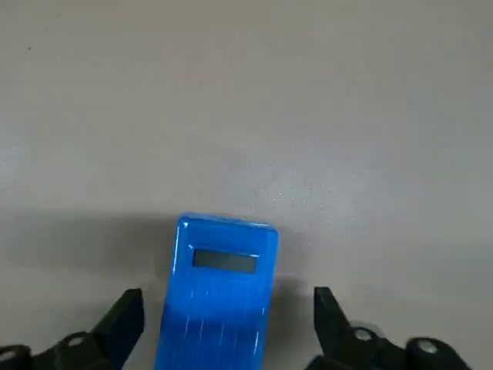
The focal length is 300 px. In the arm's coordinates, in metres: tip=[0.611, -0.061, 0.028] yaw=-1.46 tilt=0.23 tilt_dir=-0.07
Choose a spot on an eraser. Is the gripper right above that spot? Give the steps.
Eraser: pixel (219, 289)
Going straight down, the gripper lands at: (231, 290)
Offset right in the image: about -0.006 m
Offset up in the image: about 0.004 m
Image right, in the arm's axes = (cos(yaw), sin(yaw)) = (cos(-1.46), sin(-1.46)) = (0.111, -0.994)
Image up, in the arm's axes = (-sin(yaw), cos(yaw)) = (0.994, 0.111)
Move = offset right * image right + offset up * image up = -0.006 * (0.111, -0.994) + 0.004 * (0.994, 0.111) = (0.003, 0.006) m
New position = tip + move = (0.611, -0.061) + (0.003, 0.006) = (0.614, -0.055) m
Length of the move = sqrt(0.003^2 + 0.006^2) = 0.007 m
Lined up (within 0.02 m)? 0.007 < 0.02, so yes
